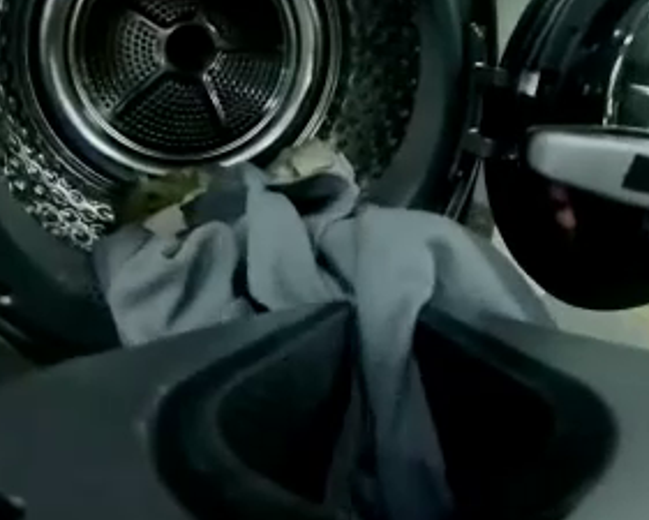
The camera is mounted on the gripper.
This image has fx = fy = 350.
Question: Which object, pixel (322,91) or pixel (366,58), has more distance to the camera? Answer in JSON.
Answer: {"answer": "pixel (322,91)"}

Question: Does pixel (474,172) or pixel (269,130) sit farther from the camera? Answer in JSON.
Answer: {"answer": "pixel (269,130)"}

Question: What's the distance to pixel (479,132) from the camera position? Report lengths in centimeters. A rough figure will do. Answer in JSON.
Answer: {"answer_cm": 29}

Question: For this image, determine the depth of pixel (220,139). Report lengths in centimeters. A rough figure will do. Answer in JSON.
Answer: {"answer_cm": 66}

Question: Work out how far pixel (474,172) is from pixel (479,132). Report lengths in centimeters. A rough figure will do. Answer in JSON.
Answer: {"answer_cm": 5}

